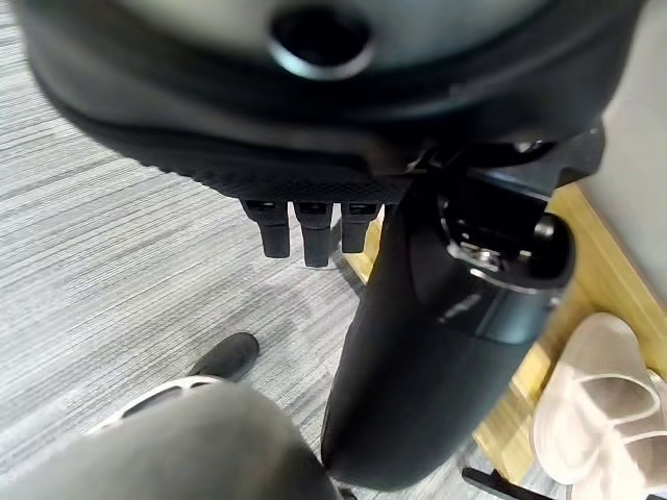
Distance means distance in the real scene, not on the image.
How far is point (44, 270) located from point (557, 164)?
654 millimetres

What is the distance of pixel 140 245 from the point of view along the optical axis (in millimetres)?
524

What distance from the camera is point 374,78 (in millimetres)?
48

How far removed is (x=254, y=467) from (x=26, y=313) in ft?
1.94

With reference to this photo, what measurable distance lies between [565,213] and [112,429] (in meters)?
0.51

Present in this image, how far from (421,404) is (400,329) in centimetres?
1.8

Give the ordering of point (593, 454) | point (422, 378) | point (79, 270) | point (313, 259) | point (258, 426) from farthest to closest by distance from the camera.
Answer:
point (79, 270) > point (593, 454) > point (313, 259) > point (258, 426) > point (422, 378)

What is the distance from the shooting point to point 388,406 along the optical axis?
0.234 feet

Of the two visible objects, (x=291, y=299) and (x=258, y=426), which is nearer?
(x=258, y=426)

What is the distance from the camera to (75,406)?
0.46 metres

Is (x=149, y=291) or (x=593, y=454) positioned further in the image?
(x=149, y=291)

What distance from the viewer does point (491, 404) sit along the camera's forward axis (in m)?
0.07

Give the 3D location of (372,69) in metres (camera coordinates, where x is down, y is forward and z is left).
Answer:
(-0.028, 0.047, -0.004)

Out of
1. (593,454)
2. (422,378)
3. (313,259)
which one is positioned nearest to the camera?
(422,378)

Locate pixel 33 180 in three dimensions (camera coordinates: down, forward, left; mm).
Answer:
(-128, 492, 496)

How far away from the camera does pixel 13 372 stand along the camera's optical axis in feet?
1.46

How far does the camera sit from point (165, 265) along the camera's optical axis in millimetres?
530

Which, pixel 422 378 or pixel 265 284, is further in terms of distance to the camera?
pixel 265 284

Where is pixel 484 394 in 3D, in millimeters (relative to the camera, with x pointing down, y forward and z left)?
(27, 64, -27)

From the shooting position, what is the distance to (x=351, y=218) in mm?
128

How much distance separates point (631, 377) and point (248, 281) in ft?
1.80

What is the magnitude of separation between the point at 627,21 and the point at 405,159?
3.6 cm

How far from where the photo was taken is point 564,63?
4.5cm
